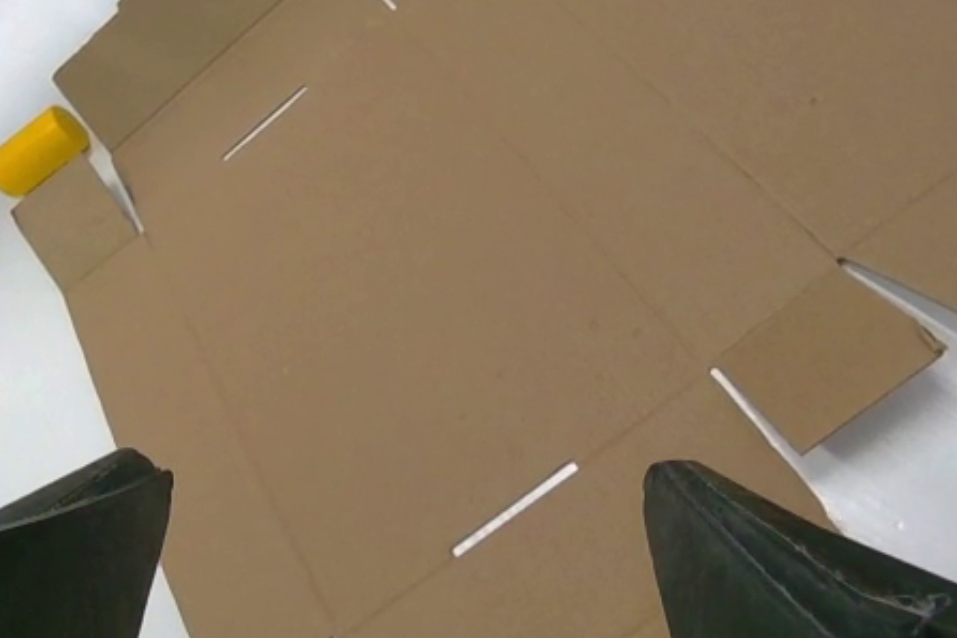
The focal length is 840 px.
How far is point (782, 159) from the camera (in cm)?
32.6
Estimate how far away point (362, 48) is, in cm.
44.1
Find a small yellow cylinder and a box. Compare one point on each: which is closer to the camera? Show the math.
Small yellow cylinder: pixel (52, 138), depth ≈ 48.6 cm
Box: pixel (457, 247), depth ≈ 37.7 cm
Comparison: 37.7 < 48.6
Closer to the camera: box
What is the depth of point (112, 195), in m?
0.480
